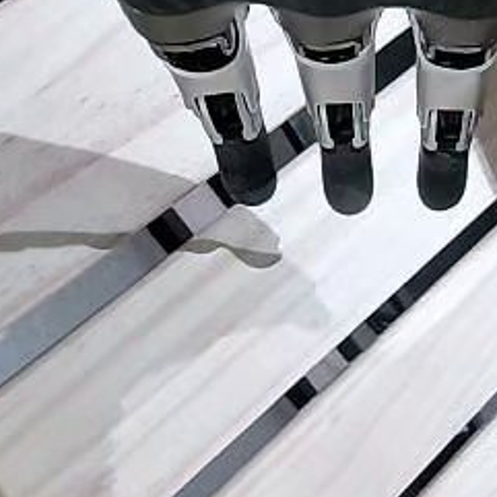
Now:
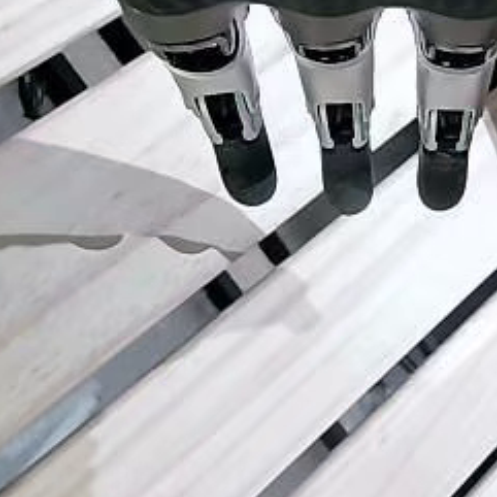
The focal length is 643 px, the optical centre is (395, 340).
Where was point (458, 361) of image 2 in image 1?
[419, 333]
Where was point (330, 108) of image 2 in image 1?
on the gripper
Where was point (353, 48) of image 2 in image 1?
on the gripper
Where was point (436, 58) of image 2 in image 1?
on the gripper
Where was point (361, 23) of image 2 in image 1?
on the gripper
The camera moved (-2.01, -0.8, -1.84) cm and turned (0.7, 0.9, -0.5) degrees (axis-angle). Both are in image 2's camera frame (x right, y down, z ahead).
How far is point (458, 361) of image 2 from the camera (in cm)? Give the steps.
Same point in image 1: (419, 333)
Lens distortion: small
Corrected for the turn = (419, 333) rotated by (-0.7, -0.9, 0.5) degrees = (409, 341)
Shift in x = 409 - 458 = -49 px
Pixels from centre = 409 - 395 = 14 px
Depth = (focal length × move right - pixels from centre × move ahead) / shift = (643 × (-2.01) - 14 × (-1.84)) / (-49) = (-1292.43 - (-25.76)) / (-49) = -1266.67 / (-49) = 25.9 cm
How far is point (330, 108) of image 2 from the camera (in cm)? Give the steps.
Same point in image 1: it moves with the camera, so can't triangulate
Depth by eye ≈ 14.6 cm
